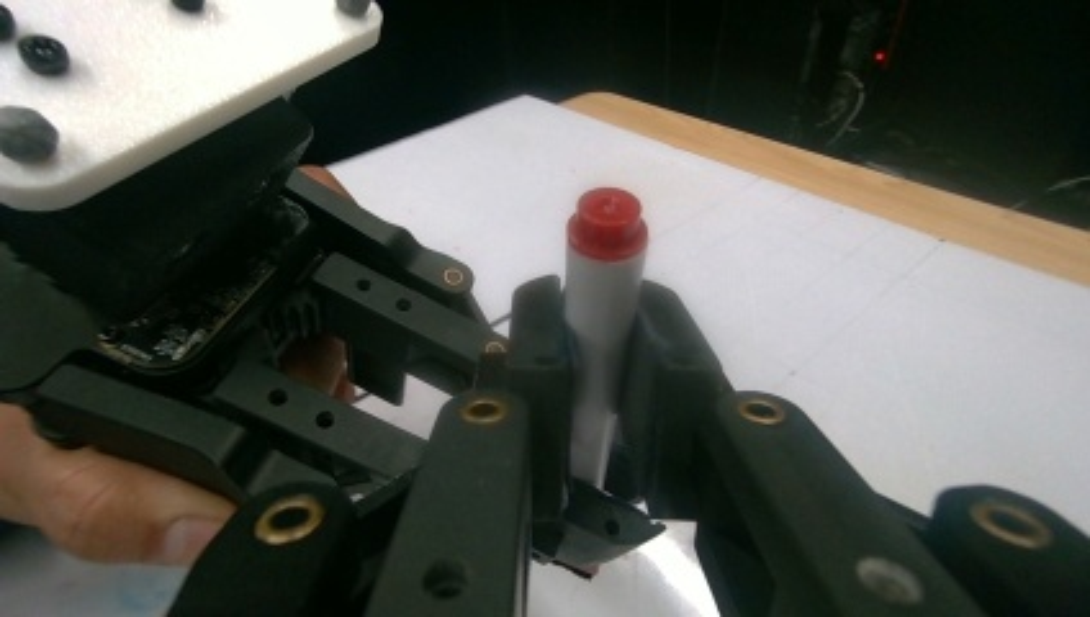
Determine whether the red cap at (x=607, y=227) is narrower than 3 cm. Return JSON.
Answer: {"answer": true}
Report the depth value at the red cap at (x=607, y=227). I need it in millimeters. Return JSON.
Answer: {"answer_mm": 92}
